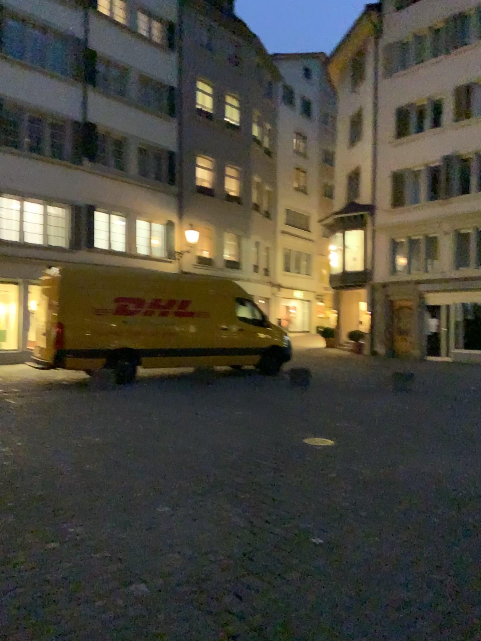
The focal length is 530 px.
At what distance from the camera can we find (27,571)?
9.16 feet

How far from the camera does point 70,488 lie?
13.5ft

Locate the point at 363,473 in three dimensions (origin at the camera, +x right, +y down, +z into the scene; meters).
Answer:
(1.06, 1.37, 4.54)

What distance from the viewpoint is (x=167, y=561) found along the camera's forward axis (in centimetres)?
291

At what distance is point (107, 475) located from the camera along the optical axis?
4.43 m

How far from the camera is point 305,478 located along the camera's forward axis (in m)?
4.43

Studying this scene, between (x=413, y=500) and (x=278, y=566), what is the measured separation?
1448mm

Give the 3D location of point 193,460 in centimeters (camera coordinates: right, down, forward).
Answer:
(-43, 136, 491)

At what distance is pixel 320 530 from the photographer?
11.0ft

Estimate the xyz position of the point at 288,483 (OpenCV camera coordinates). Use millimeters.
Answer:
(393, 1374, 4297)

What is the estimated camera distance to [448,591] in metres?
2.59

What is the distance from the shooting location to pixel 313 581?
2.70 metres

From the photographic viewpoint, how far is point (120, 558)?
2938 mm

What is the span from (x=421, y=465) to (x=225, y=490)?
184cm
